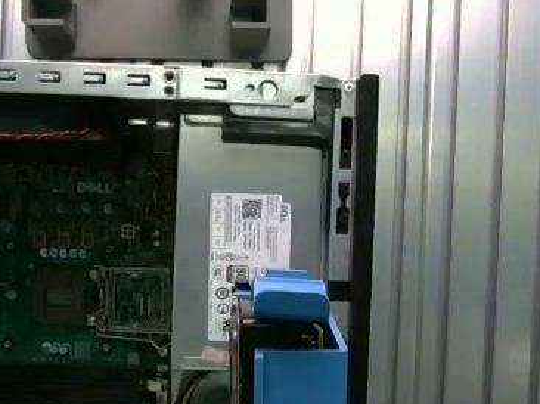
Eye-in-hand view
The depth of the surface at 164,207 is 435 millimeters.
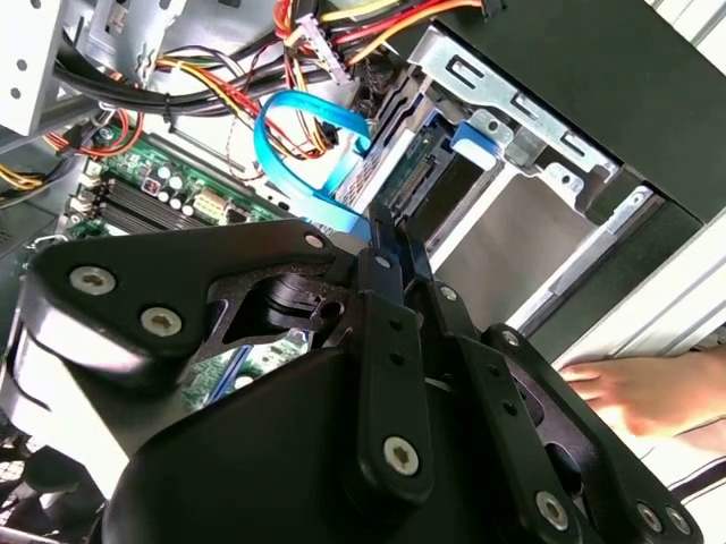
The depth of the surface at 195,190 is 312 millimeters.
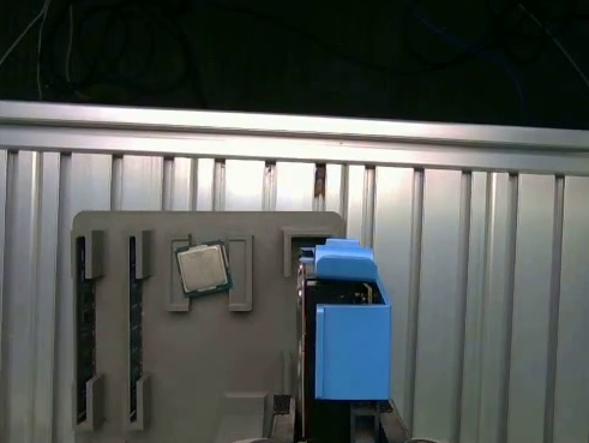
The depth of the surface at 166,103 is 1201 millimeters.
